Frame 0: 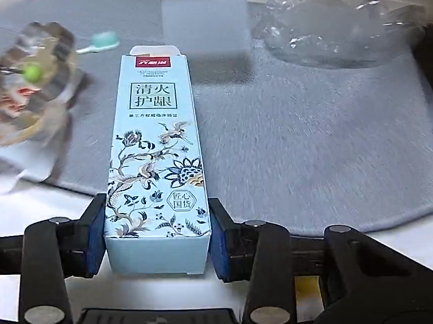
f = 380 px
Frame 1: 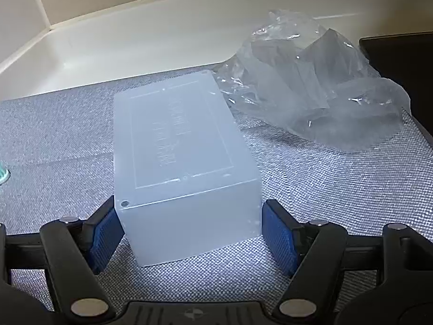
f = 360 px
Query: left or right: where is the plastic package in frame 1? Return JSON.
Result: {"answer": "right"}
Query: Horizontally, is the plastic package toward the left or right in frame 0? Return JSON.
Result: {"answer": "left"}
